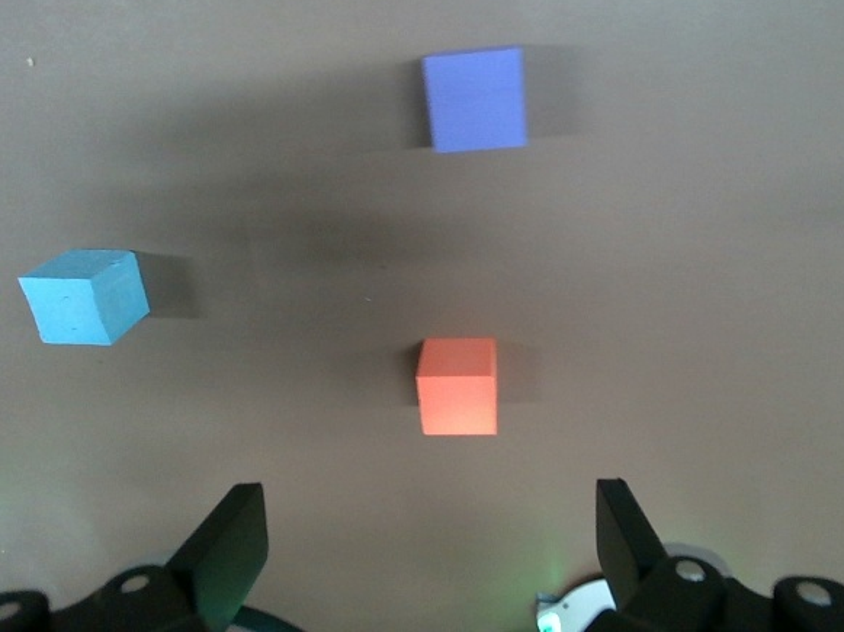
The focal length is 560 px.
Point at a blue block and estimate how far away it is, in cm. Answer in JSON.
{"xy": [84, 297], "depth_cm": 43.5}
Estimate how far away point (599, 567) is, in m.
0.627
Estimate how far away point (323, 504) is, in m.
0.608
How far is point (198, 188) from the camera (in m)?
0.452
